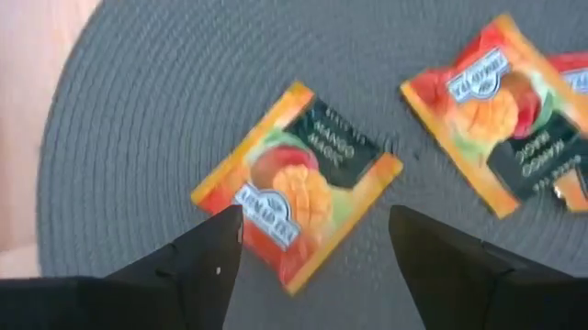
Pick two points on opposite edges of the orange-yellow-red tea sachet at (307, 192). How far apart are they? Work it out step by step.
True size ≈ 6.5 cm
Edges: (246, 136), (349, 231)
Size in the image = √((349 − 246)² + (231 − 136)²) = 140 px
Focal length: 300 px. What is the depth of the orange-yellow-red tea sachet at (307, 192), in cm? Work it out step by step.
Distance from the camera = focal length × true size ÷ size in the image = 300 × 6.5 ÷ 140 = 13.9 cm
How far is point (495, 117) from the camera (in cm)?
13.8
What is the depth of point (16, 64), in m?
0.16
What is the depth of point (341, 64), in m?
0.15
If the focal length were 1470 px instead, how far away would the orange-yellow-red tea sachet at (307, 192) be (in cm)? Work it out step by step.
Distance from the camera = focal length × true size ÷ size in the image = 1470 × 6.5 ÷ 140 = 68.2 cm
